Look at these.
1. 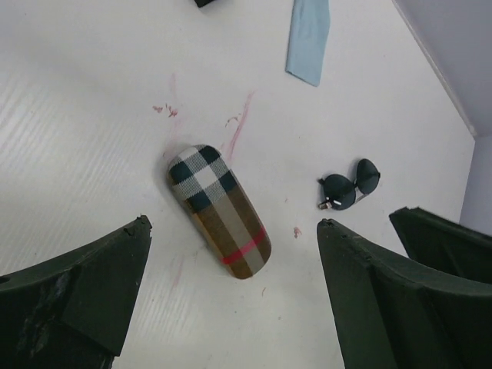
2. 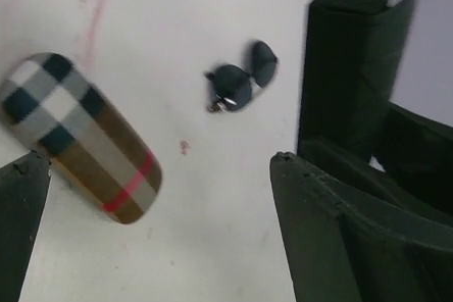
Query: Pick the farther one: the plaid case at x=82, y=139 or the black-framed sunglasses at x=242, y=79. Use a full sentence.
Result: Of the plaid case at x=82, y=139 and the black-framed sunglasses at x=242, y=79, the one sitting further away is the black-framed sunglasses.
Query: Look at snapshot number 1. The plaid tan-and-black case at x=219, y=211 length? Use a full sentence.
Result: The longest visible dimension of the plaid tan-and-black case at x=219, y=211 is 16cm.
